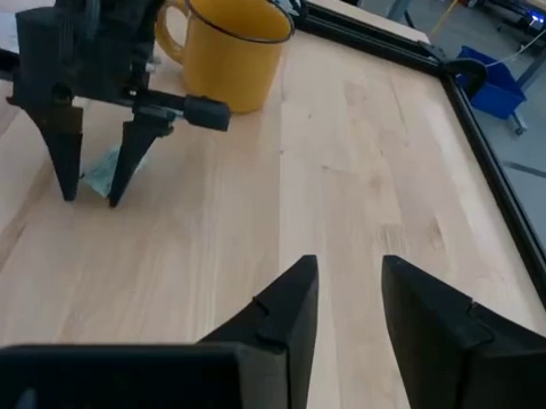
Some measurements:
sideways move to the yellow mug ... Left by 8.6 cm.
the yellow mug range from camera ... 37.3 cm.
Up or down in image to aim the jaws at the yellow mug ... Up.
